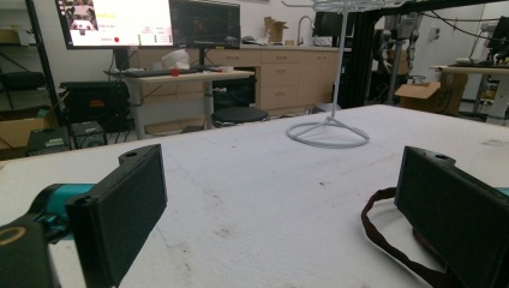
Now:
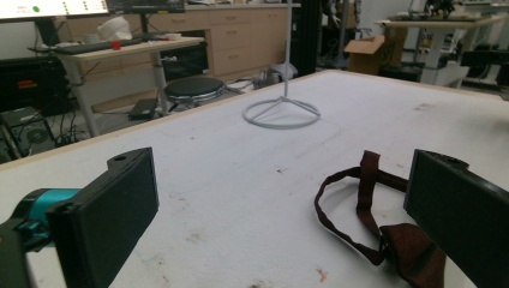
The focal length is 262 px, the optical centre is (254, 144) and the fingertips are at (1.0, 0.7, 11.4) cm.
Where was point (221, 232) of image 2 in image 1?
[253, 231]
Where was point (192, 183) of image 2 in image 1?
[228, 183]
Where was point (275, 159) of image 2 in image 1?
[318, 172]
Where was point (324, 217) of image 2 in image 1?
[374, 230]
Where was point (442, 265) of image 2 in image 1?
out of view
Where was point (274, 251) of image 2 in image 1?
[311, 259]
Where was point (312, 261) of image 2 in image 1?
[356, 276]
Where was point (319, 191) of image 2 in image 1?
[368, 204]
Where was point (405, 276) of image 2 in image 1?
out of view
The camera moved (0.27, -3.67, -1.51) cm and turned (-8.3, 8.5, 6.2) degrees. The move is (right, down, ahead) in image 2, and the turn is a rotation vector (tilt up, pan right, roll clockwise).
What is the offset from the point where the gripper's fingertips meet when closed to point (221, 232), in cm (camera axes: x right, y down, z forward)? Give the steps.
Match in image 1: (253, 231)
Lens distortion: small
Without the rotation = (253, 231) rotated by (8.3, -8.5, -6.2) degrees = (222, 193)
Disparity in y = 193 - 232 = -39 px
Pixels from centre = 193 - 144 = 49 px
Depth = (focal length * move down - pixels from centre * move ahead) / disparity = (262 * (-3.67) - 49 * (-1.51)) / (-39) = (-961.54 - (-73.99)) / (-39) = -887.55 / (-39) = 22.8 cm
Right of the camera = (x - centre x) * depth / focal length = (221 - 254) * 22.8 / 262 = -2.9 cm
Down from the camera = (y - centre y) * depth / focal length = (232 - 144) * 22.8 / 262 = 7.7 cm
Offset = (right, down, depth) - fingertips = (-2.9, 7.7, 22.8) - (1.0, 0.7, 11.4) = (-3.9, 7.0, 11.4) cm
Would the fingertips close on that exact spot? no
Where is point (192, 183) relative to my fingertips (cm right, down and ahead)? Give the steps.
Match in image 1: (228, 183)
Lens distortion: small
Without the rotation = (228, 183) rotated by (8.3, -8.5, -6.2) degrees = (191, 150)
Disparity in y = 150 - 183 = -33 px
Pixels from centre = 150 - 144 = 6 px
Depth = (focal length * move down - pixels from centre * move ahead) / disparity = (262 * (-3.67) - 6 * (-1.51)) / (-33) = (-961.54 - (-9.06)) / (-33) = -952.48 / (-33) = 28.9 cm
Right of the camera = (x - centre x) * depth / focal length = (192 - 254) * 28.9 / 262 = -6.8 cm
Down from the camera = (y - centre y) * depth / focal length = (183 - 144) * 28.9 / 262 = 4.3 cm
Offset = (right, down, depth) - fingertips = (-6.8, 4.3, 28.9) - (1.0, 0.7, 11.4) = (-7.8, 3.6, 17.5) cm
Would the fingertips close on that exact spot? no
